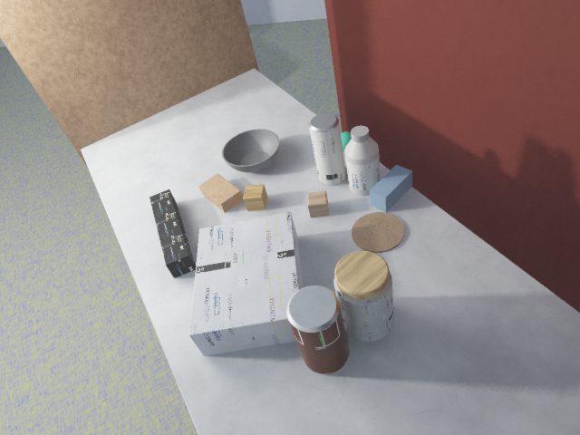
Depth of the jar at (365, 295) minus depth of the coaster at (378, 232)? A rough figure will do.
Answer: Approximately -0.21 m
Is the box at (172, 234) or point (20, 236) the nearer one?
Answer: The box at (172, 234)
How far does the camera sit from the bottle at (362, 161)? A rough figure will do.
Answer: Approximately 0.77 m
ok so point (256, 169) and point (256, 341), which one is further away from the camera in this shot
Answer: Point (256, 169)
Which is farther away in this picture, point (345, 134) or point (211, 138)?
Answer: Point (211, 138)
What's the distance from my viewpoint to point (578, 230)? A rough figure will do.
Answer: Approximately 0.88 m
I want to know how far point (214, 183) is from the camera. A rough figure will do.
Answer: Approximately 0.90 m
